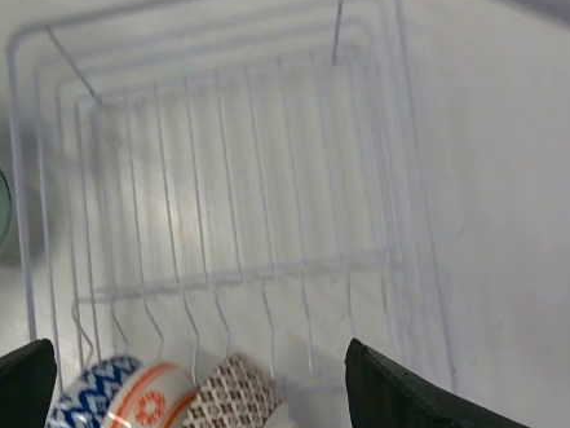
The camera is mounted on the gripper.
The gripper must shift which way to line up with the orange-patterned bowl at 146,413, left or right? Left, judging by the image.
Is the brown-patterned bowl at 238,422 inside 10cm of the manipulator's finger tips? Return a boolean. false
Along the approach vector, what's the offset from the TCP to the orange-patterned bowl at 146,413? I'd say 8.2cm.
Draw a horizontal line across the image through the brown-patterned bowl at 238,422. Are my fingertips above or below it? In the image, the fingertips are above the brown-patterned bowl at 238,422.
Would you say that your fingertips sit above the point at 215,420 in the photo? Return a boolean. True.
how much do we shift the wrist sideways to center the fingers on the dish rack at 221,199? I'd say 0.8cm right.
